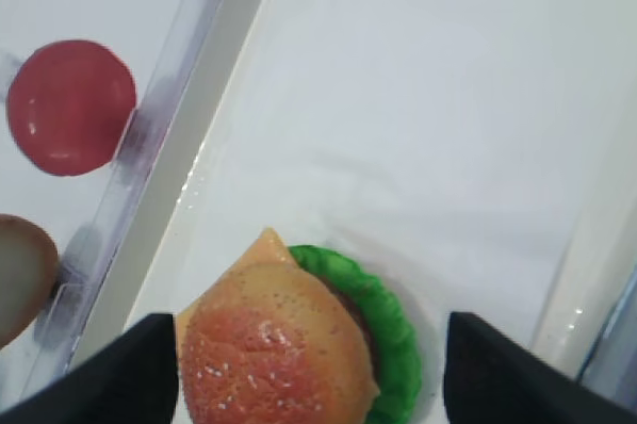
The Euclidean distance from the gripper fingertips to the bun located at x=277, y=369 is 7.6cm.
